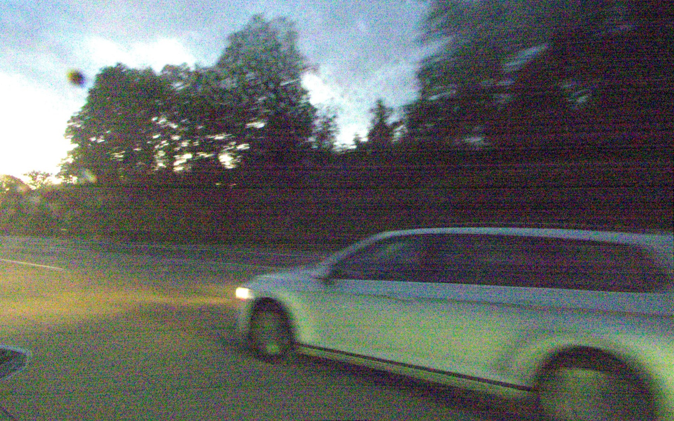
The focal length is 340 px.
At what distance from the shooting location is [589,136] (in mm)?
27422

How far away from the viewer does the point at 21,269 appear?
34.5 feet

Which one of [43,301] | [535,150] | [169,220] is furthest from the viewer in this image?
[169,220]

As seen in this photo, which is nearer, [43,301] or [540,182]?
[43,301]

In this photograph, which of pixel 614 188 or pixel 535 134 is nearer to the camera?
pixel 614 188

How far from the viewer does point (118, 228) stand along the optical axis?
3284cm

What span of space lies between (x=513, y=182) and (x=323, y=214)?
12573 mm

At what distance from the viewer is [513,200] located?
61.1ft

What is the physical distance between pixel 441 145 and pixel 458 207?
12469mm

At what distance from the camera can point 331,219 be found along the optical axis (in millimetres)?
24640

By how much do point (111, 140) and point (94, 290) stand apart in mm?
56417

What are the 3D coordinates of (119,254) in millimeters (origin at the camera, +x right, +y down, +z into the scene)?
(-9898, 1633, 15683)

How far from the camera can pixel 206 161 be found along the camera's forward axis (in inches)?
1917

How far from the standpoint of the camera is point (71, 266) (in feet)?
37.4

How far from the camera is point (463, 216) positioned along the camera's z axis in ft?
64.4

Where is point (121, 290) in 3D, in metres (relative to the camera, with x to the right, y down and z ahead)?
(-4.67, 1.54, 7.47)

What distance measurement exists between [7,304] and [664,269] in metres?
8.94

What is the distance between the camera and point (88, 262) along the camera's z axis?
12.4 metres

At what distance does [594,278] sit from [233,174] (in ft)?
155

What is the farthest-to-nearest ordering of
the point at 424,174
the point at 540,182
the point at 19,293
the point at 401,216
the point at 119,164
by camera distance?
1. the point at 119,164
2. the point at 424,174
3. the point at 401,216
4. the point at 540,182
5. the point at 19,293

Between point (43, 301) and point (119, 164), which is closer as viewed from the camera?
point (43, 301)

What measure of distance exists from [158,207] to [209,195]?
11.5 m

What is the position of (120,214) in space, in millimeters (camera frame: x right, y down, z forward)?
(-26201, -303, 41687)
